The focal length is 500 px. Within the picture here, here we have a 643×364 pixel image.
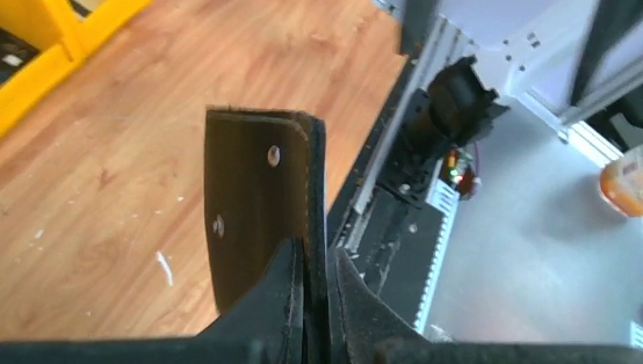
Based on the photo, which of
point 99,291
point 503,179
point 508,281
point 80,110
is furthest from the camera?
point 503,179

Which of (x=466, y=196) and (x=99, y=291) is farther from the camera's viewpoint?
(x=466, y=196)

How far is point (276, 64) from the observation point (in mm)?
630

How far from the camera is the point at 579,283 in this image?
718 millimetres

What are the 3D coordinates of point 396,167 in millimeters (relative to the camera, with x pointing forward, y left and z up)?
(639, -95, 18)

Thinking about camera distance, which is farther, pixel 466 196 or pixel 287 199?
pixel 466 196

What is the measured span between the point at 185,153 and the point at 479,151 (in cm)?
44.6

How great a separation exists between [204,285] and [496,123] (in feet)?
1.809

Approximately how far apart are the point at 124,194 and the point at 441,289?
0.366 m

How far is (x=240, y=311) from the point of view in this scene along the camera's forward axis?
9.0 cm

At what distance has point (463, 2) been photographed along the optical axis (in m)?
0.845

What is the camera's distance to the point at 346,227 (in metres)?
0.568

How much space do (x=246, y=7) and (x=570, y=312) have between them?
1.963 ft

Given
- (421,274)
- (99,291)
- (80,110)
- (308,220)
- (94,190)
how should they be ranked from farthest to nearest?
(421,274) → (80,110) → (94,190) → (99,291) → (308,220)

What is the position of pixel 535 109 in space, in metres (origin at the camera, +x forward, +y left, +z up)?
(0.882, -0.378, 0.128)

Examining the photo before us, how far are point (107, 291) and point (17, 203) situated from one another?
0.342 ft

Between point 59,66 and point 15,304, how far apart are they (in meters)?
0.210

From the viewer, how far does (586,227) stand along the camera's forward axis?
31.24 inches

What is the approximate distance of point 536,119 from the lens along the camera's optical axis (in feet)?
2.855

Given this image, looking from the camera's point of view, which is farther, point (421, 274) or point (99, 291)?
point (421, 274)

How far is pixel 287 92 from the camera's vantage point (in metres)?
0.618

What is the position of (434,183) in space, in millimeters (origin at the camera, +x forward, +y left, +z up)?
(669, -151, -2)

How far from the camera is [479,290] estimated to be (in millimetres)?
618
